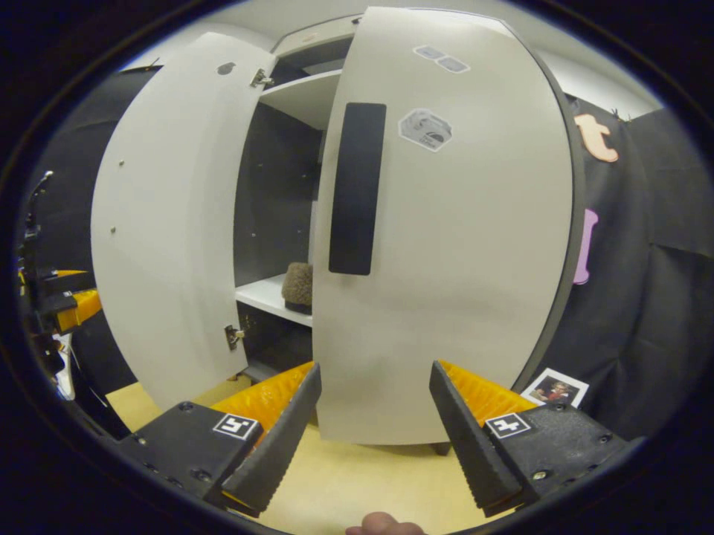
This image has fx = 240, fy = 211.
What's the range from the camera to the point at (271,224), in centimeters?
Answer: About 48.9 centimeters from the camera.
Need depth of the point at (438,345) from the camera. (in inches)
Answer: Looks like 8.6 inches.
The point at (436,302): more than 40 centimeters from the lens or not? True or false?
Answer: False.
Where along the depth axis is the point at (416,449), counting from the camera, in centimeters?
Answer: It's about 33.7 centimeters away.
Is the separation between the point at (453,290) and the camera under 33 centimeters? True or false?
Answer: True.
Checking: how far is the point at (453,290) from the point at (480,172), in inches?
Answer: Straight line: 4.9 inches.
